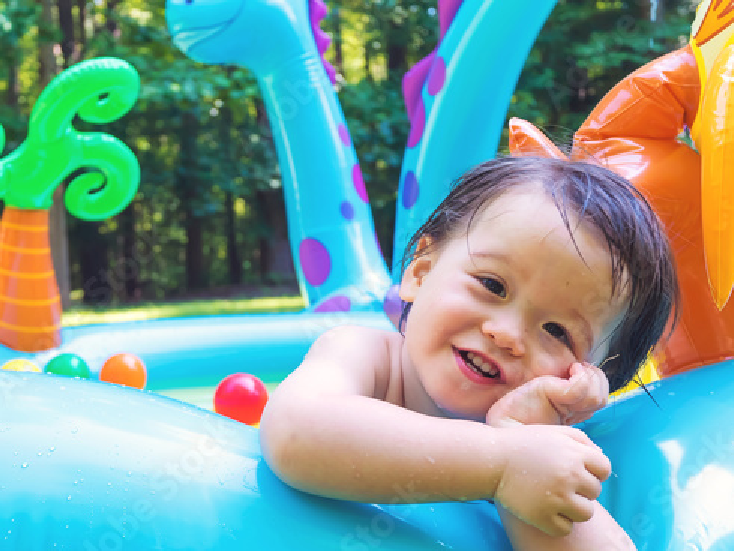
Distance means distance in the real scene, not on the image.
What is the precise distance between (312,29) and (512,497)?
3930 millimetres

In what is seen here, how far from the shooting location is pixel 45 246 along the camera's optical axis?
3681 millimetres

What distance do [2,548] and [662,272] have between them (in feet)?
3.49

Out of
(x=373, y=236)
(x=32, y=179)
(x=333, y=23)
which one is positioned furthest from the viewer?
(x=333, y=23)

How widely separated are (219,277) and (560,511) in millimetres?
15139

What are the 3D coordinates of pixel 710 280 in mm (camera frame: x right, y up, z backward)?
(601, -9, -1796)

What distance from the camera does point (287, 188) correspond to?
187 inches

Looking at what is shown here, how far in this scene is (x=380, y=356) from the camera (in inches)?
60.2

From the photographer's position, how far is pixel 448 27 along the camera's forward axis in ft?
13.9

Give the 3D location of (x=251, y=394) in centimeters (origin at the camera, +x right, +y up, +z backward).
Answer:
(-34, -35, -274)

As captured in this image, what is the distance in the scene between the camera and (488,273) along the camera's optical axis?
1.41 metres

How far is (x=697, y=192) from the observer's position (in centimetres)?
205

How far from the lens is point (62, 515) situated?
1.30 metres

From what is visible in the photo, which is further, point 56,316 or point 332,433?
point 56,316

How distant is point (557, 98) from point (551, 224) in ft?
34.8

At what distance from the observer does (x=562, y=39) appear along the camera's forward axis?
11.3m

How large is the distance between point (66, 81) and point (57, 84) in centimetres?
4

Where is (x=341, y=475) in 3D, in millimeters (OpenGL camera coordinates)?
(-36, -270, -1280)

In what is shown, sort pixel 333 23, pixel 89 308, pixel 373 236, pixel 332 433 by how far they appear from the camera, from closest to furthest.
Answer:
pixel 332 433, pixel 373 236, pixel 89 308, pixel 333 23

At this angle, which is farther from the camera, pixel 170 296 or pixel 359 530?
pixel 170 296

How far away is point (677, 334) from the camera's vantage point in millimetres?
2101

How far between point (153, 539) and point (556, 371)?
62 centimetres

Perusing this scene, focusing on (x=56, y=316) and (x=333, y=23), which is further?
(x=333, y=23)
